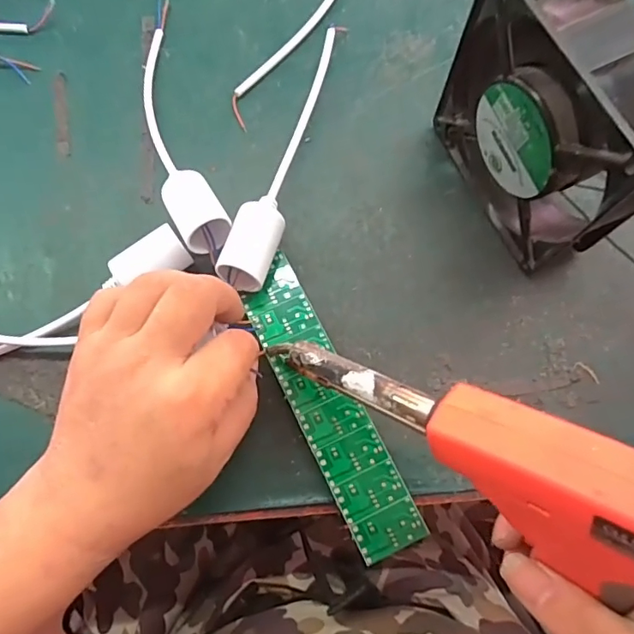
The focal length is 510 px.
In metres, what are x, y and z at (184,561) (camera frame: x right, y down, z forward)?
(-0.101, 0.185, 0.373)

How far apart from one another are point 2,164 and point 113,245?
0.103m

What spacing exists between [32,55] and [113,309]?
24.4cm

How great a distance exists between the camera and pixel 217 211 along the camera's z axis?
287 millimetres

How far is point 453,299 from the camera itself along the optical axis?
12.45 inches

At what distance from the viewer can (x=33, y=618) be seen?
205 mm

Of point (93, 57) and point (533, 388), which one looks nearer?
point (533, 388)

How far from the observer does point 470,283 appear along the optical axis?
0.319 m

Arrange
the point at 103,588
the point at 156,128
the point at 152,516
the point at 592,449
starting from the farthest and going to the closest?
the point at 103,588 → the point at 156,128 → the point at 152,516 → the point at 592,449

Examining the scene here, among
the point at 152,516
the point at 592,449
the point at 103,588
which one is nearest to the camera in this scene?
the point at 592,449

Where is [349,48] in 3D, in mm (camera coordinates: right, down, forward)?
(22, -188, 362)

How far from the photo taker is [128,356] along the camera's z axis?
0.212 meters

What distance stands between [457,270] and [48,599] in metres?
0.276

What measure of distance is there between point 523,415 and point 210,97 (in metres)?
0.288

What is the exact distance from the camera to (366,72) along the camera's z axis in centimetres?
35.8

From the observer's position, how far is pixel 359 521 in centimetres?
26.0

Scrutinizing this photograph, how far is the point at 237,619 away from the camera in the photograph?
0.310 m

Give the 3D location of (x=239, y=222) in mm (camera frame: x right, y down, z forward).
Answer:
(-44, -53, 281)

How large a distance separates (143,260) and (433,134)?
20.5 centimetres

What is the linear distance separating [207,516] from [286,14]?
34.3cm

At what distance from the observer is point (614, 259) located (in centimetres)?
32.4

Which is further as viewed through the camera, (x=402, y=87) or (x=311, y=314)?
(x=402, y=87)
